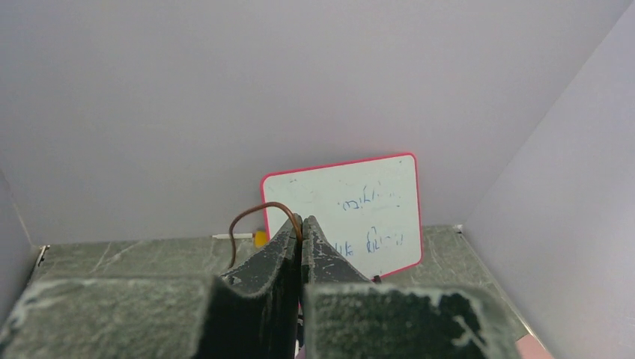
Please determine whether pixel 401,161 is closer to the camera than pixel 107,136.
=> No
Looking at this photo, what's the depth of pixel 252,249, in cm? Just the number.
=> 81.5
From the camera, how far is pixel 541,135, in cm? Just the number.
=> 85.1
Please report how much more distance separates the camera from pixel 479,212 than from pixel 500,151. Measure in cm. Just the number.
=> 13.9
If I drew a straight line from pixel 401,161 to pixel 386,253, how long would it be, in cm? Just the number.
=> 23.5
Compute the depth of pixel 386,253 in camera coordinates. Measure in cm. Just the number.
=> 80.8
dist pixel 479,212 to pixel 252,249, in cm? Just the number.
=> 72.7
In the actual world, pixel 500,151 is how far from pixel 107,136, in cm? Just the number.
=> 95.4
